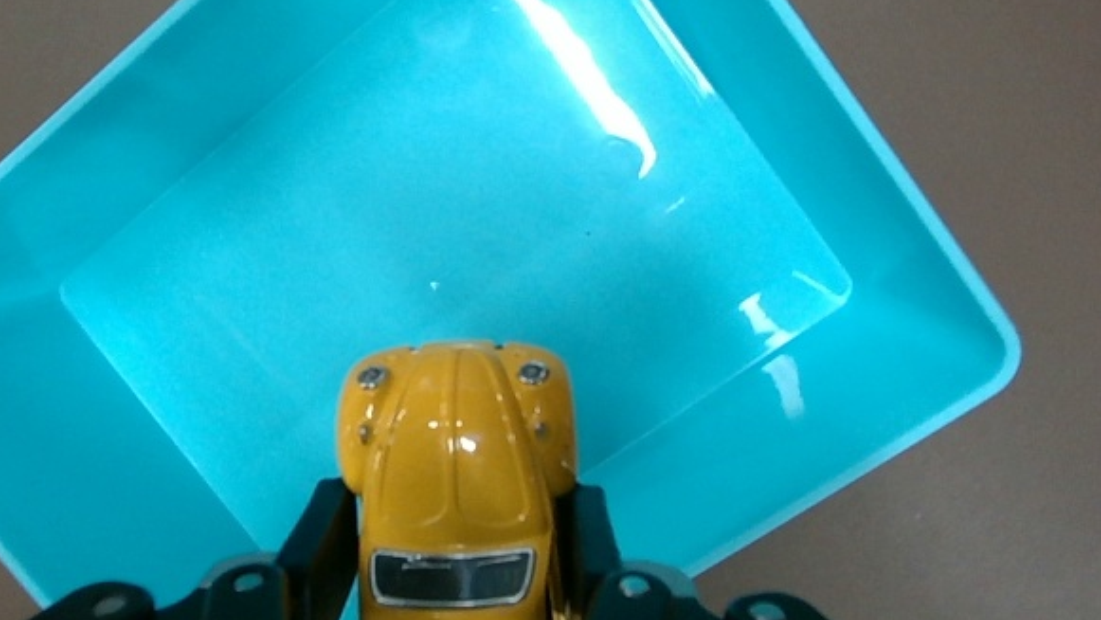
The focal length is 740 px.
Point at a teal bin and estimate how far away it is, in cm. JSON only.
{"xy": [497, 91], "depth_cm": 31.6}
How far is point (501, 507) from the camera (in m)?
0.13
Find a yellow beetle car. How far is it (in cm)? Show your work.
Pixel: (455, 433)
Opposite edges: (360, 529), (554, 529)
Span in pixels = 554 - 360 = 194 px
True span ≈ 3.6 cm
Distance = focal length * true span / span in pixels = 740 * 3.6 / 194 = 13.7 cm
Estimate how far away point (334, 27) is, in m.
0.30
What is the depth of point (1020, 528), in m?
0.33
